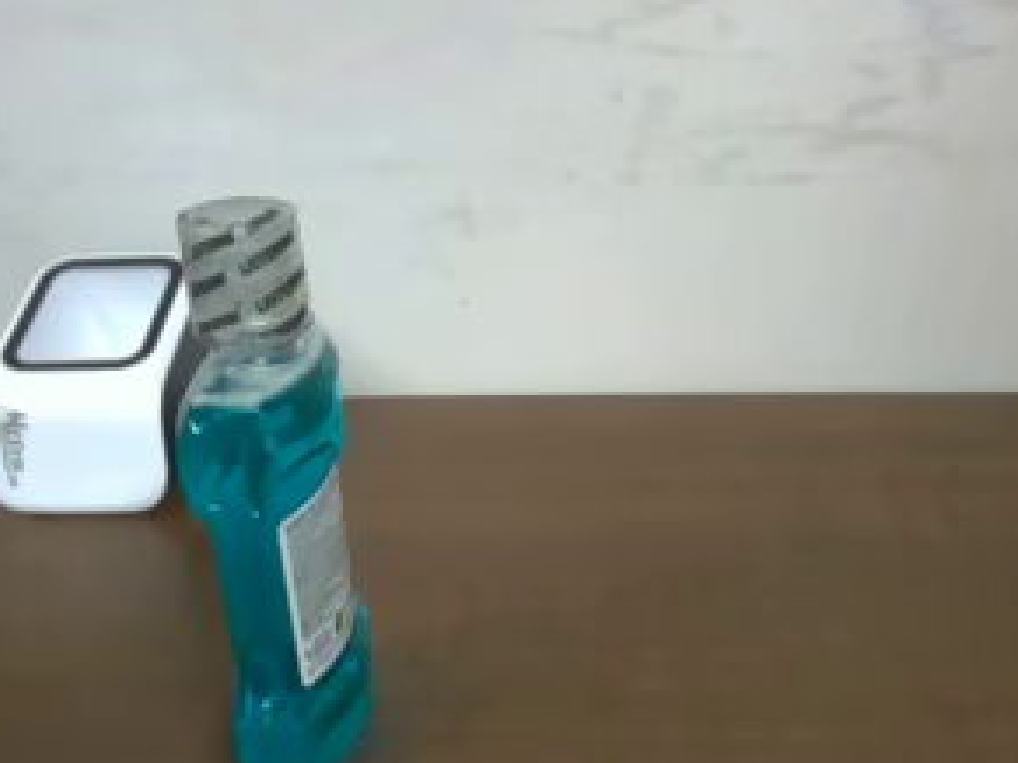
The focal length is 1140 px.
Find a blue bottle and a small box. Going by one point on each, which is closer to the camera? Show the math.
Blue bottle: at (267, 425), depth: about 29.7 cm
Small box: at (78, 393), depth: about 50.7 cm
Depths: 29.7 < 50.7
Closer to the camera: blue bottle
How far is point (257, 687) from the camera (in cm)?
34.0
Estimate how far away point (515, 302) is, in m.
0.61
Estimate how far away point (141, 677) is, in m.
0.42
